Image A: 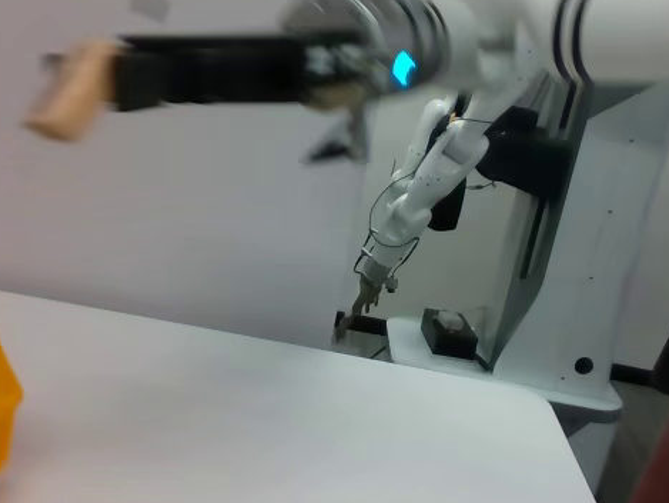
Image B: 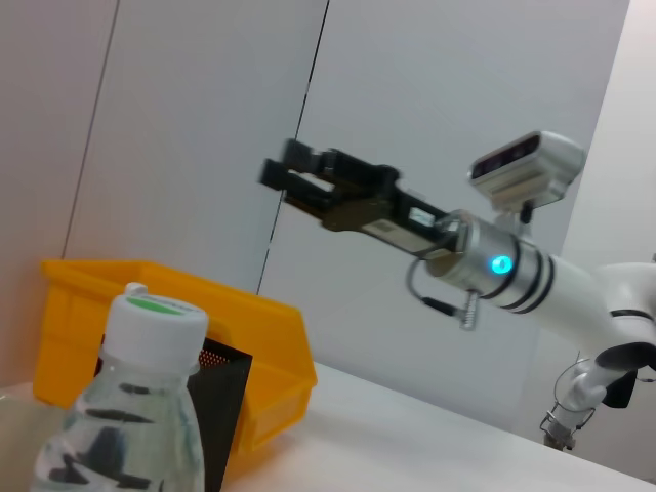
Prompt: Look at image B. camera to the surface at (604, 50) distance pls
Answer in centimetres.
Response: Roughly 80.1cm from the viewpoint.

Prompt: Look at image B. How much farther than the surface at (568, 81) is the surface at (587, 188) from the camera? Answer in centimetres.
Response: Something like 164.0cm.

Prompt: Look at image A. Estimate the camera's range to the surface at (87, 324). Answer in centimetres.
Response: Roughly 73.5cm from the viewpoint.

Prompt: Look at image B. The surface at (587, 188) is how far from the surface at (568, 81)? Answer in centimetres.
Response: My estimate is 179.1cm.

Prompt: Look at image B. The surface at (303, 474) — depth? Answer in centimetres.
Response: Approximately 52.9cm.

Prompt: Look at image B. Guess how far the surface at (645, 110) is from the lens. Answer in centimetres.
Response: Around 235.4cm.

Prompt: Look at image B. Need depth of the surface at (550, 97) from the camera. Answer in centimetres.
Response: I'd estimate 82.2cm.

